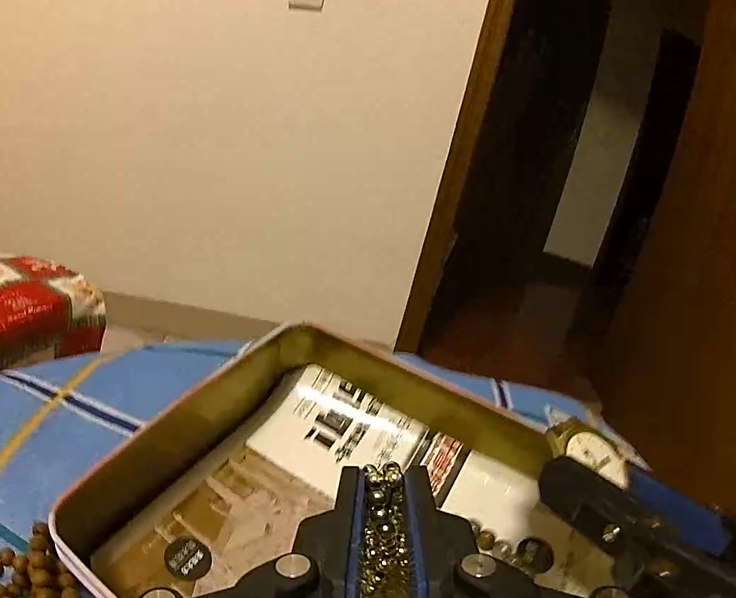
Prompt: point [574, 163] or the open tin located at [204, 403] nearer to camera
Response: It's the open tin located at [204, 403].

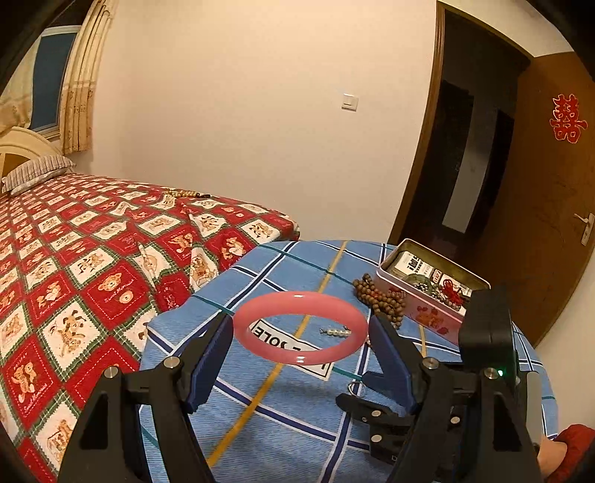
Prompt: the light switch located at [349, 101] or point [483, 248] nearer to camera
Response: It's the light switch located at [349, 101].

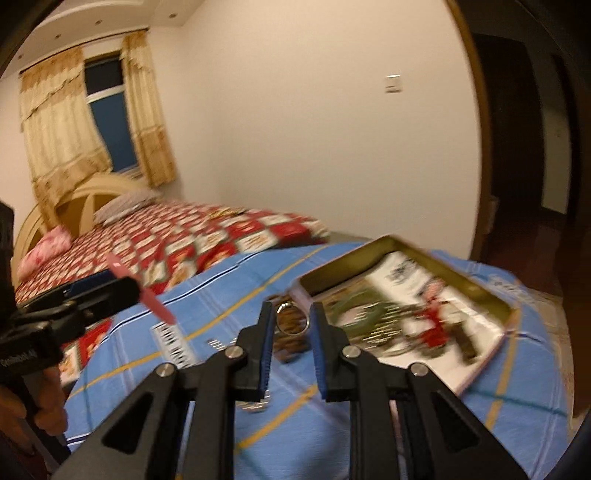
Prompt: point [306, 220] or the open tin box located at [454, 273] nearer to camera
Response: It's the open tin box located at [454, 273].

